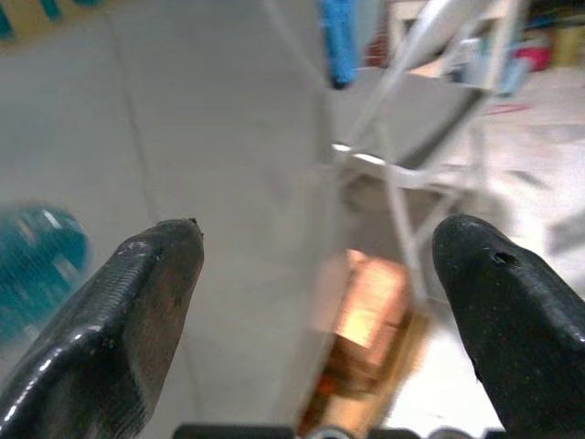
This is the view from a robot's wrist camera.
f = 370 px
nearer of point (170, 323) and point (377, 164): point (170, 323)
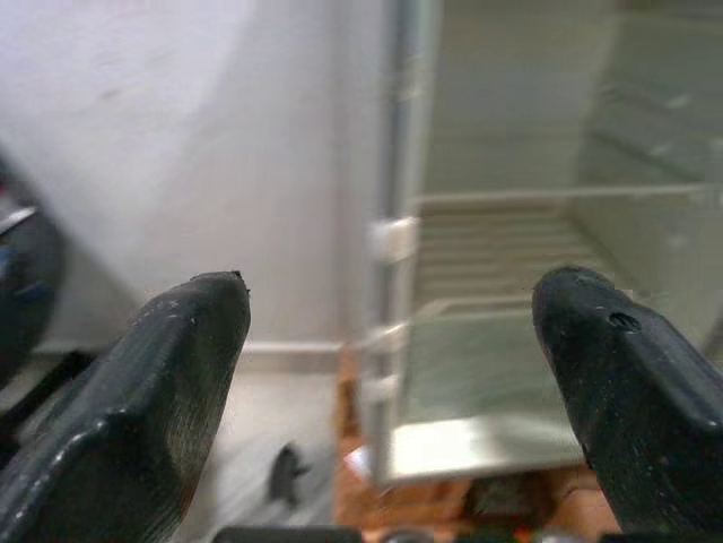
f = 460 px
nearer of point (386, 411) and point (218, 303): point (218, 303)
